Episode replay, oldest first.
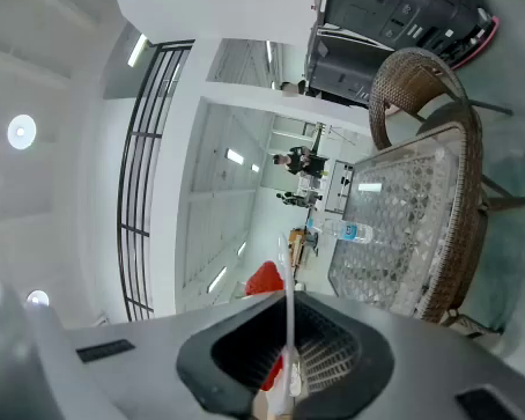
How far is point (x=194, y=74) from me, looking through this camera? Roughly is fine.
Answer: Approximately 192cm.
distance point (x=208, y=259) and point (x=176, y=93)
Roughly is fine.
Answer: Approximately 339cm.
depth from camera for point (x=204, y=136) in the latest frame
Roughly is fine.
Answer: Approximately 276cm.
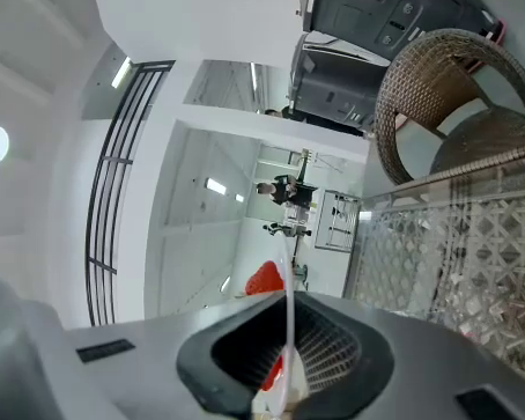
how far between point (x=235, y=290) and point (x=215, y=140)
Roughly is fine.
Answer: Approximately 474cm.
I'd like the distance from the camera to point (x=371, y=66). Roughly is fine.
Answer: Approximately 94cm.
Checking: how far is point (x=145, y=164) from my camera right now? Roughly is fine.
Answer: Approximately 183cm.
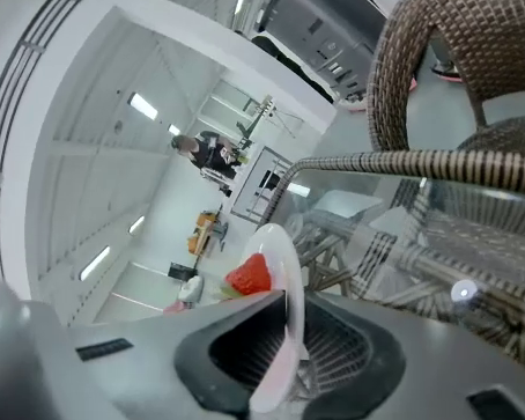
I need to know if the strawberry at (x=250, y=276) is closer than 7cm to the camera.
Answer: Nope.
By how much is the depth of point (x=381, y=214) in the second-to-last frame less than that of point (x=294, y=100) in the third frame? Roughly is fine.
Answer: 89cm.
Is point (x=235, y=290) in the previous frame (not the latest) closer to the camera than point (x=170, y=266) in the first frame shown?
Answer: Nope.
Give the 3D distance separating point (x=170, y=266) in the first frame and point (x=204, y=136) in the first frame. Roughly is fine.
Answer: Approximately 204cm.
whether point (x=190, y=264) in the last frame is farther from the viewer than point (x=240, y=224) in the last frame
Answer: Yep.
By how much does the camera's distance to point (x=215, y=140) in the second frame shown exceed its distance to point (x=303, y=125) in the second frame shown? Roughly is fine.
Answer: Approximately 172cm.
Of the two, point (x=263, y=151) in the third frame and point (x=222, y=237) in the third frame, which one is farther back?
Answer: Point (x=222, y=237) in the third frame.
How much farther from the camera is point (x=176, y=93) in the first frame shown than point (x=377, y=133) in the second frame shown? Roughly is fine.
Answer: 146cm.
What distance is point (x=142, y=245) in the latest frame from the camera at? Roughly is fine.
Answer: Approximately 542cm.
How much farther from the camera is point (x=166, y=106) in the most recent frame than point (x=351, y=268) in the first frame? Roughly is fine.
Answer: 289cm.
